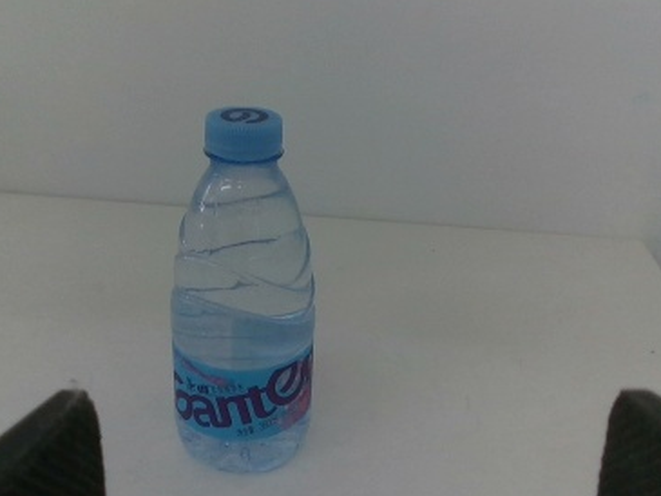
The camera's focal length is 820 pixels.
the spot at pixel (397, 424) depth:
16.5 inches
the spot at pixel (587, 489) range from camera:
15.3 inches
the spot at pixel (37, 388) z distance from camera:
16.8 inches
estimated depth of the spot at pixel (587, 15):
22.3 inches
